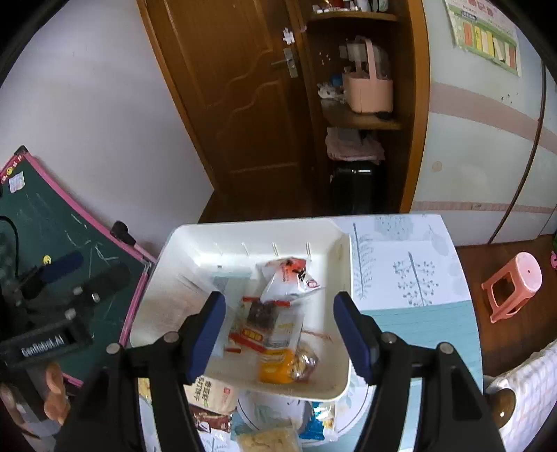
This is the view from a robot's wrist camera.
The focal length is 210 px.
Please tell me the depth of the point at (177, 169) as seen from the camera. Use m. 1.211 m
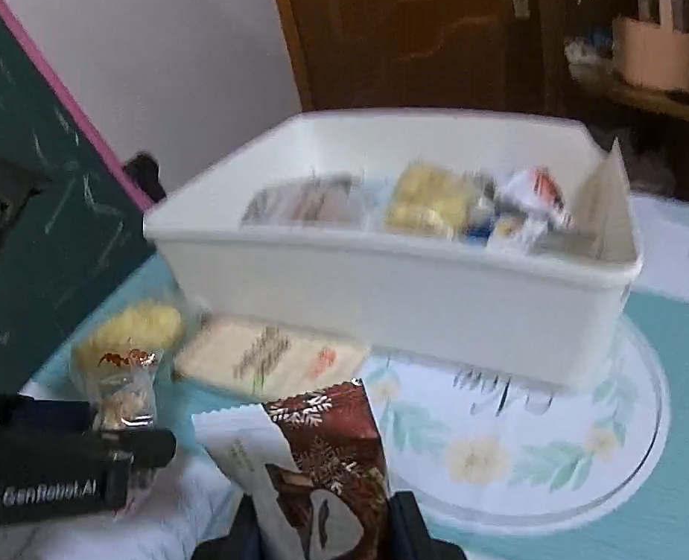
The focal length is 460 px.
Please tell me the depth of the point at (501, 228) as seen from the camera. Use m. 0.284 m
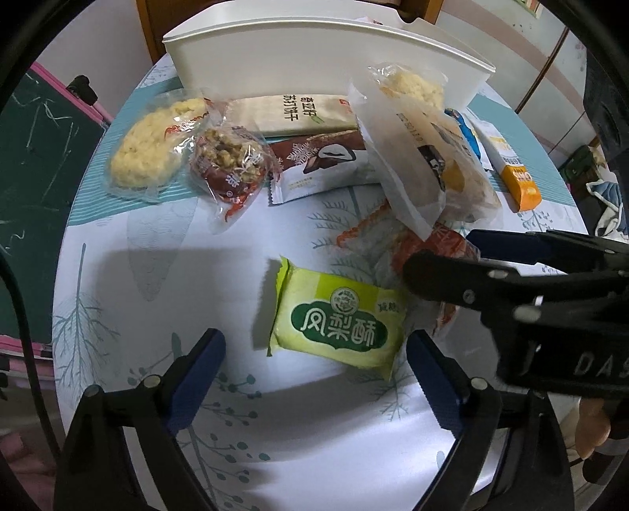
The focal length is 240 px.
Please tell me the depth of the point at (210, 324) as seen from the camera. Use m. 0.116 m
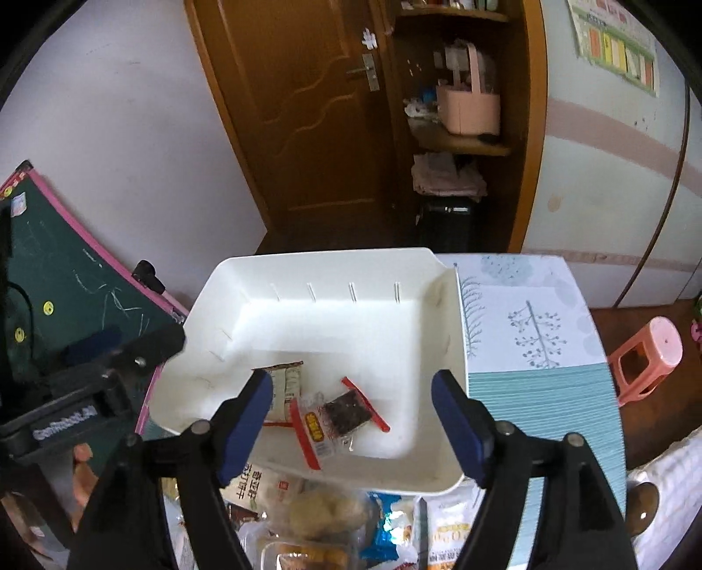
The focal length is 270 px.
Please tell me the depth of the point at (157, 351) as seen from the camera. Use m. 0.105 m
